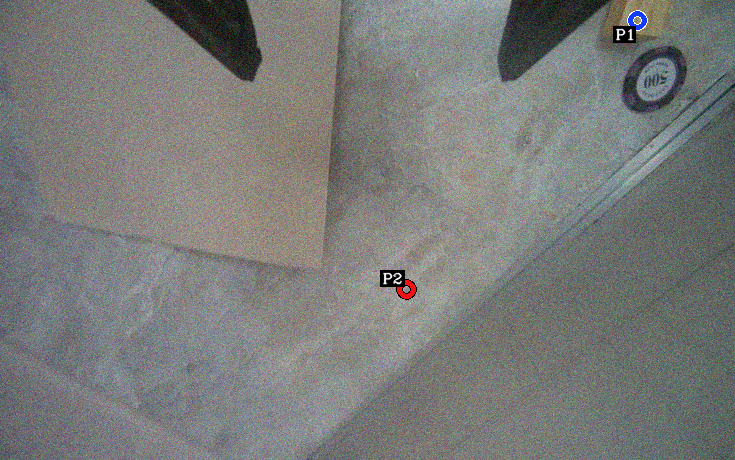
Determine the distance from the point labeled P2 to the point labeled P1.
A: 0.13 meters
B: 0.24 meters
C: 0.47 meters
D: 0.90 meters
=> B
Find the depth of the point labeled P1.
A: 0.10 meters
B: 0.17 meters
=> B
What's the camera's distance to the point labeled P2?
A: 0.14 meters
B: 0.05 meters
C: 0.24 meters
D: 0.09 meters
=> C
